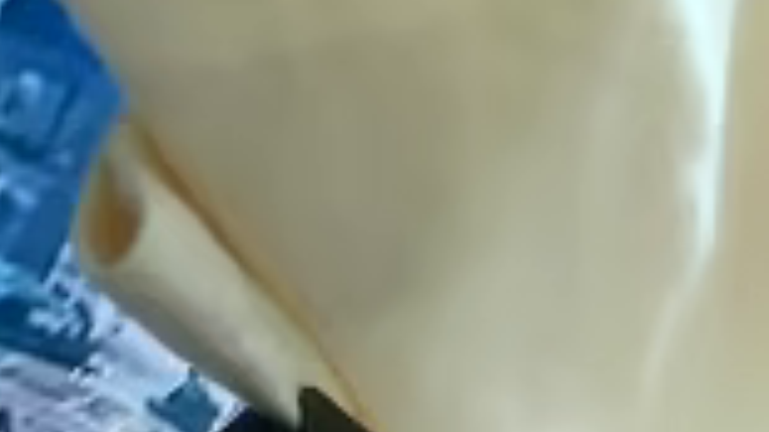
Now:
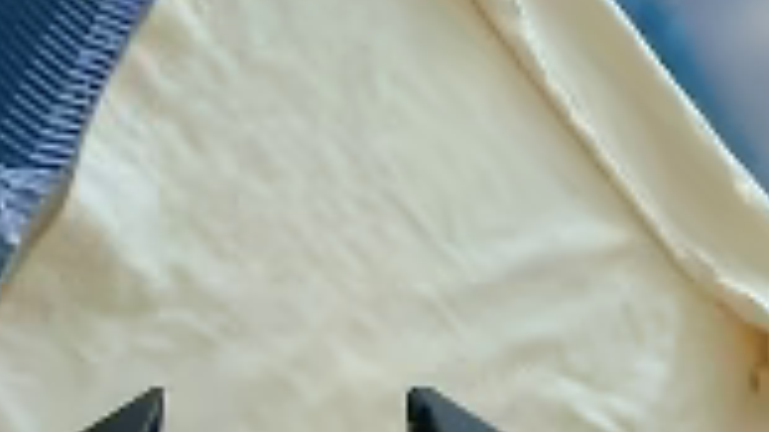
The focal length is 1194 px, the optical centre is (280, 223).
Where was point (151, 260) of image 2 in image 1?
out of view
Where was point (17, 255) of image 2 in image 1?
out of view
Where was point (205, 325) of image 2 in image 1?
out of view
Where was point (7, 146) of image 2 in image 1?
out of view
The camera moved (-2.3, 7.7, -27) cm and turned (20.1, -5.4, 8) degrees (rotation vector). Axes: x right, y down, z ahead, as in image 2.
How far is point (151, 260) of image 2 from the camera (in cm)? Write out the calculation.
In image 1: out of view, so can't triangulate
Depth by eye ≈ 36.1 cm
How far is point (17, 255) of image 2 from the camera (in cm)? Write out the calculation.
In image 1: out of view, so can't triangulate
Depth by eye ≈ 33.2 cm
